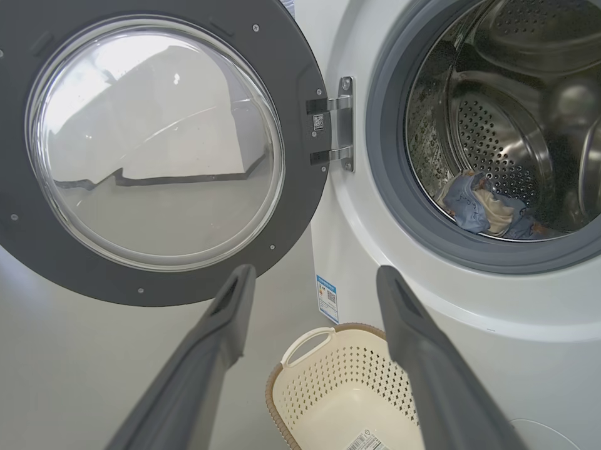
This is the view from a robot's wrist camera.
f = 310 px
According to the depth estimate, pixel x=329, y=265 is 23.3 inches from the camera.
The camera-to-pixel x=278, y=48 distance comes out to 14.2 inches.
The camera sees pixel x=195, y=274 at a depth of 17.5 inches.
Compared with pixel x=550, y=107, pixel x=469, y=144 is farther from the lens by 4.1 inches.
